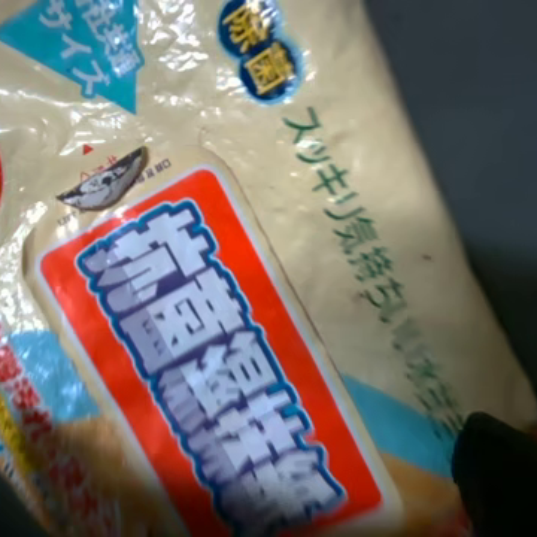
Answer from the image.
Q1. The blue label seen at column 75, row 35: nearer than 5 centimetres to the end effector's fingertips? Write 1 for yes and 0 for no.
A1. 0

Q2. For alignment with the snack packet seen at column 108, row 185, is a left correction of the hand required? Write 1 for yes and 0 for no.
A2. 1

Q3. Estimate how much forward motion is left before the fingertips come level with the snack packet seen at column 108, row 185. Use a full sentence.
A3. The approach-axis offset between the TCP and the snack packet seen at column 108, row 185 is 2.4 centimetres.

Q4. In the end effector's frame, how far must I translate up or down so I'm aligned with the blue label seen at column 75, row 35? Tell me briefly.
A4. Move the gripper 7.2 centimetres up.

